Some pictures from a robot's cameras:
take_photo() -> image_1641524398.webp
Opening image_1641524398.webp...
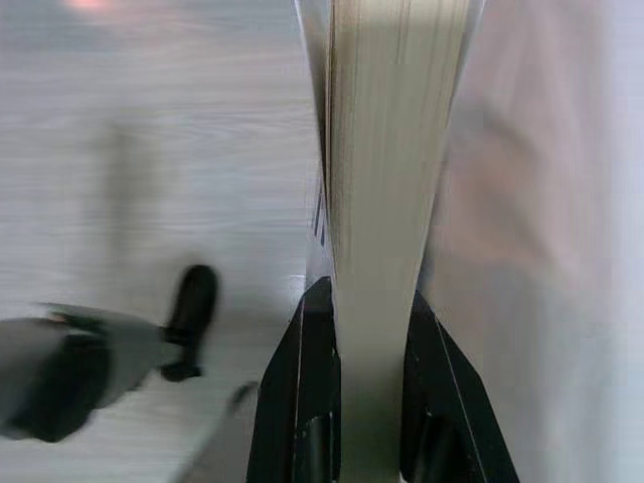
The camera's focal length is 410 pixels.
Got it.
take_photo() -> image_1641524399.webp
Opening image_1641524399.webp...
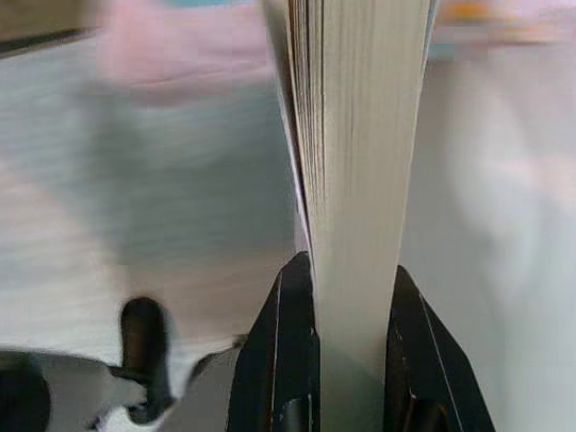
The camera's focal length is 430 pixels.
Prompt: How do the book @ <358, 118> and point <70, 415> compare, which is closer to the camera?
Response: the book @ <358, 118>

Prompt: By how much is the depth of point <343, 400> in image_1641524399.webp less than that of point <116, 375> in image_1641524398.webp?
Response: 0.305 metres

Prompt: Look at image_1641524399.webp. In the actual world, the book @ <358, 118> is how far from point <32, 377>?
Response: 0.443 metres

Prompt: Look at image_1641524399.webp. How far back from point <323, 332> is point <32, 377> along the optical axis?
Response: 0.325 metres

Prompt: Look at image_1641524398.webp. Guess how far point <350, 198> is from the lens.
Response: 0.064 metres

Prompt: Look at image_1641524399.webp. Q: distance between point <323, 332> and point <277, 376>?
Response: 0.012 metres

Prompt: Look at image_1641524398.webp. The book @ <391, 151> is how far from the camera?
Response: 0.063 metres

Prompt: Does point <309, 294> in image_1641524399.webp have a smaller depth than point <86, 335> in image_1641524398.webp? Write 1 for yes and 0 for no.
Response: 1

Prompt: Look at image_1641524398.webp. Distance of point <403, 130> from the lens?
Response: 0.062 metres

